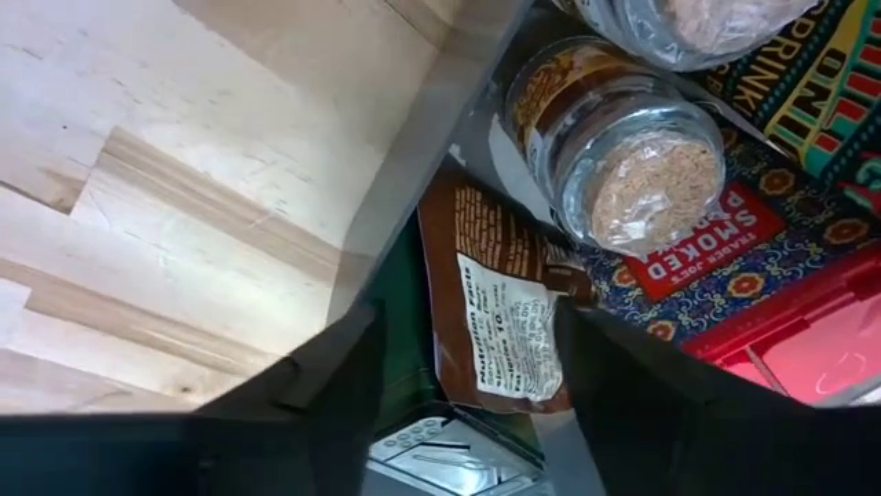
Operator: Suppose the image is cut in two down the middle and only the left piece is saved. Is the jar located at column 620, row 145 in the saved piece?
Robot: no
Operator: If the lens is focused on the brown pouch, should I tell the photographer to turn the focus nearer or farther to sharpen the jar?
Robot: nearer
Operator: To focus on the brown pouch instead of the jar, should a photographer set the lens farther or nearer?
Robot: farther
Operator: If the camera had to face the jar squarely, which way would it rotate, right or left?
Robot: right
